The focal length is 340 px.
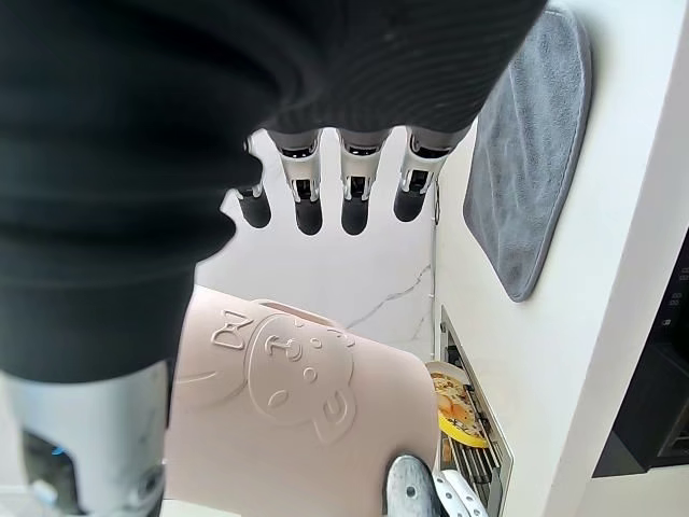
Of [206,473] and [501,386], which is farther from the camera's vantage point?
[501,386]

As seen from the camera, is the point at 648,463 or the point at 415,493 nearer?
the point at 415,493

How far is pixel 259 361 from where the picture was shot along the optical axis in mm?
104

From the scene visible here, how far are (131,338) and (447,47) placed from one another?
0.243 feet

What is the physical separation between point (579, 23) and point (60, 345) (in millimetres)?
339

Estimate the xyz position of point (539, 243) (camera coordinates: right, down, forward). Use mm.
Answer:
(192, -32, 317)

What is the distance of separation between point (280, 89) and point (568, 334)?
0.32 metres

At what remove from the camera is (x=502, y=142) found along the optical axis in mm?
374

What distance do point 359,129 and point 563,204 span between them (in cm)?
26.9

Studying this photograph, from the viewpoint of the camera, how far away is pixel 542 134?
297 millimetres

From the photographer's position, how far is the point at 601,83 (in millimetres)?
226

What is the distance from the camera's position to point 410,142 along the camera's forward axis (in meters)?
0.12

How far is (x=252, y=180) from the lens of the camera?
2.61 inches

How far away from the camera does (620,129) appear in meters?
0.21

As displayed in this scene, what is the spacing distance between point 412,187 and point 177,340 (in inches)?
4.88

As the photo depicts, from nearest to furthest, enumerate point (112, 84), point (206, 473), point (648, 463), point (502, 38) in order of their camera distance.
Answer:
point (112, 84)
point (502, 38)
point (206, 473)
point (648, 463)

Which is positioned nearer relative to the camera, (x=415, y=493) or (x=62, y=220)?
(x=62, y=220)

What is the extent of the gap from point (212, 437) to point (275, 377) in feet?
0.08

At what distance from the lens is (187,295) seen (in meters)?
0.06

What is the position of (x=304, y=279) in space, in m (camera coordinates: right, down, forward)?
(-0.071, 0.003, 0.854)

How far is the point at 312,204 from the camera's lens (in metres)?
0.17

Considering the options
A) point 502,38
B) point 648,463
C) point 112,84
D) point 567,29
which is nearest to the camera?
point 112,84

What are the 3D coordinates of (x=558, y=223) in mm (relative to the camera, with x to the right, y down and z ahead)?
(194, -47, 294)
